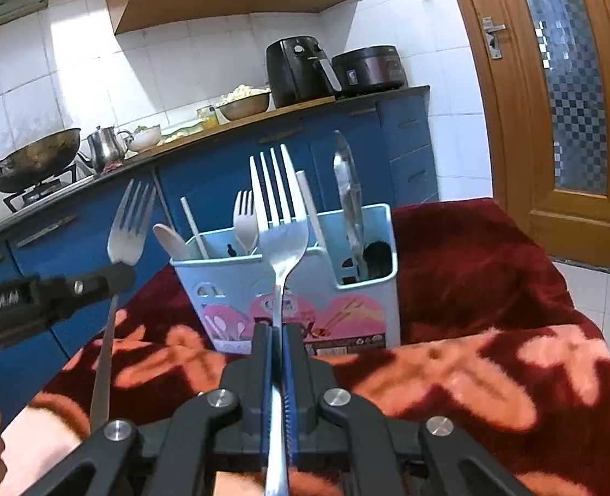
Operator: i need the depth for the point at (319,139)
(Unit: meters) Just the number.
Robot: 1.006
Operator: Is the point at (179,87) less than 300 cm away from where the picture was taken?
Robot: Yes.
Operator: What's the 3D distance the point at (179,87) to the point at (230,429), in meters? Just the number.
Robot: 1.359
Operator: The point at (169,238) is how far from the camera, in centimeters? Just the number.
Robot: 27.1
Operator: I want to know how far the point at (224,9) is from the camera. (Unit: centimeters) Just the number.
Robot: 111.2
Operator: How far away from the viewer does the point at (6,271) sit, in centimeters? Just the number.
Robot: 49.8
